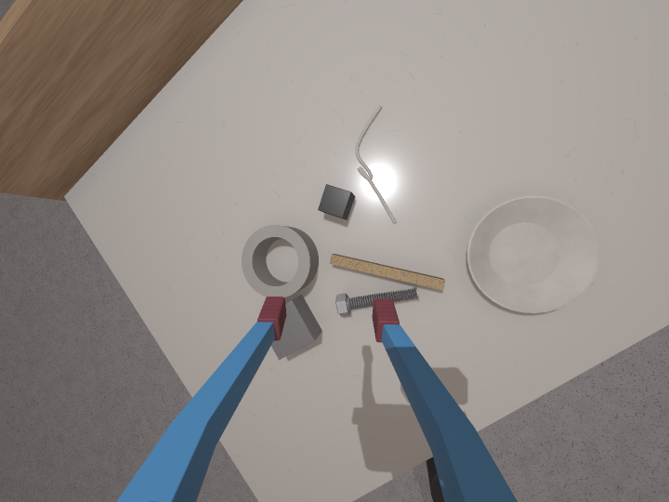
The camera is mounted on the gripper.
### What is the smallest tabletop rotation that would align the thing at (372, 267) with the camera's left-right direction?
about 12 degrees

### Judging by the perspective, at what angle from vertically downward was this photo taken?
about 12 degrees

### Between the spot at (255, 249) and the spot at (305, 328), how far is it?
about 0.144 m

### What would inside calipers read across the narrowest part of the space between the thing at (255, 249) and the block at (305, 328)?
about 0.007 m

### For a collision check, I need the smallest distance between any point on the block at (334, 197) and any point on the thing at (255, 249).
about 0.046 m

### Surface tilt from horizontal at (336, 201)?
about 0 degrees

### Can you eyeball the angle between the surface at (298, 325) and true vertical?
about 89 degrees

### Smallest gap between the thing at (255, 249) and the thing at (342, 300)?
about 0.048 m

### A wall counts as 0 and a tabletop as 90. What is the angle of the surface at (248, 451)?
about 90 degrees

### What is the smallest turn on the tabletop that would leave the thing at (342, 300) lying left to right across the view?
about 12 degrees

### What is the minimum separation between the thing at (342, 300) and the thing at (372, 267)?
about 0.005 m

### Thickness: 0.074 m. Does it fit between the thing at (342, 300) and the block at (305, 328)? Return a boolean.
false

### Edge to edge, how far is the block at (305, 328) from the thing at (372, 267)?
about 0.076 m

